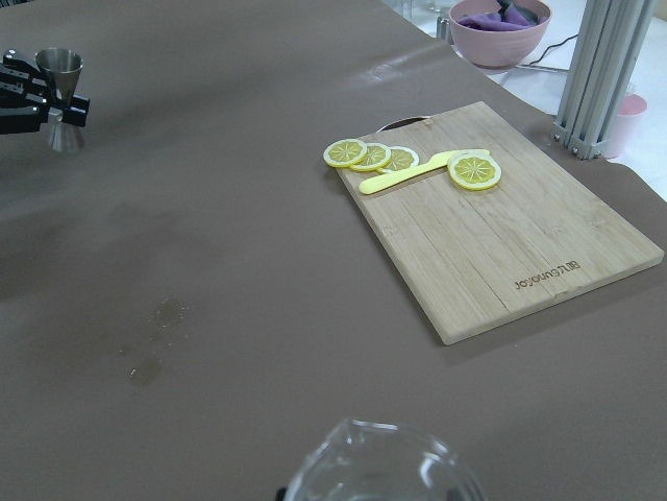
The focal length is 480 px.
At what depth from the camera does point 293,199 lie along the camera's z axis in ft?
1.971

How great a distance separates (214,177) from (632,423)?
0.534m

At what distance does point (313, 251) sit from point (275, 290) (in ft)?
0.215

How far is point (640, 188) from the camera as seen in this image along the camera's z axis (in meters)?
0.545

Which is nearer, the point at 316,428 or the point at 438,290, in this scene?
the point at 316,428

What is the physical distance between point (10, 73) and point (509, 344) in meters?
0.587

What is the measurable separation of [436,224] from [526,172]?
13.9 centimetres

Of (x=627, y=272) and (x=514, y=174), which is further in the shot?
(x=514, y=174)

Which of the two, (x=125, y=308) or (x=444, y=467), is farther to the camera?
(x=125, y=308)

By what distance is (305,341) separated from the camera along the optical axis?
455 millimetres

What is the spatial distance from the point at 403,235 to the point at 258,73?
1.621ft

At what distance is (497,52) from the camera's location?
926mm

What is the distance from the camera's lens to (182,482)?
0.376 meters

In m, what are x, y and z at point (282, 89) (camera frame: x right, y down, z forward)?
(-0.086, -0.266, 0.805)

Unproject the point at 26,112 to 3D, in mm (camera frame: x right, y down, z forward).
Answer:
(-330, -146, 514)

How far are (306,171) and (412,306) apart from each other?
256 millimetres

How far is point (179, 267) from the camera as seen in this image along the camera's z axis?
1.767 feet

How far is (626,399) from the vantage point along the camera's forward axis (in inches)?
15.28

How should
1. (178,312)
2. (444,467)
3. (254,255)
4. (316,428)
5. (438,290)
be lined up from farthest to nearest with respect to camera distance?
(254,255)
(178,312)
(438,290)
(316,428)
(444,467)

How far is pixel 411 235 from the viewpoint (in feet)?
1.691

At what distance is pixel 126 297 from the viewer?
0.515 m

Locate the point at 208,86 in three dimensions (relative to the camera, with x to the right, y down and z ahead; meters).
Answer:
(-0.218, -0.282, 0.836)

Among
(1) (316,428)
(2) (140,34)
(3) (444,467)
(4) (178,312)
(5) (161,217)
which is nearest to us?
(3) (444,467)
